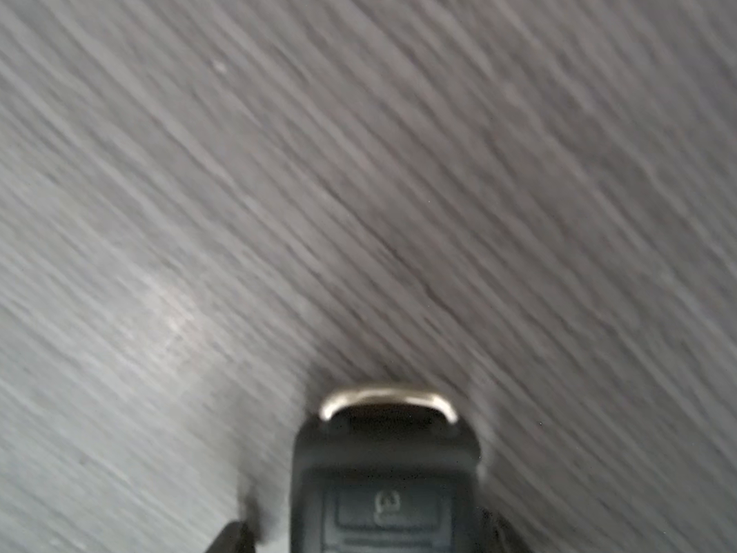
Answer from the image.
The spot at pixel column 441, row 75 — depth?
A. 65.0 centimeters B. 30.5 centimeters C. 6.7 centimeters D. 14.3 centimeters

C

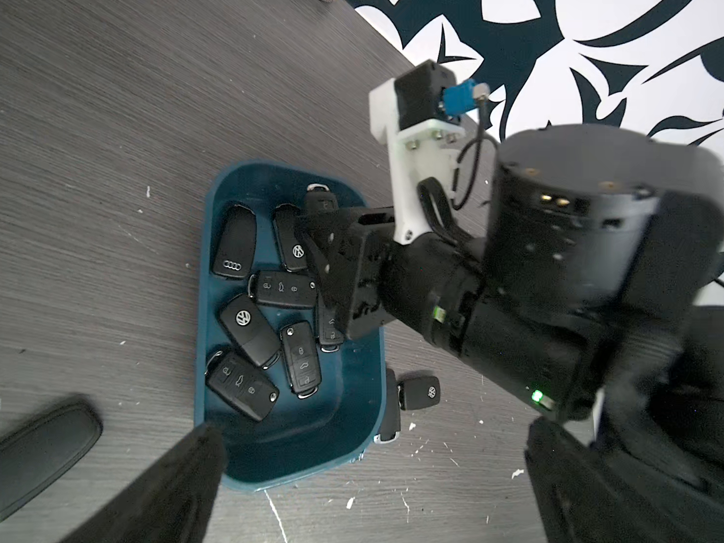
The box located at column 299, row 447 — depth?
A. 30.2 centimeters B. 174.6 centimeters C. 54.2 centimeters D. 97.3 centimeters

A

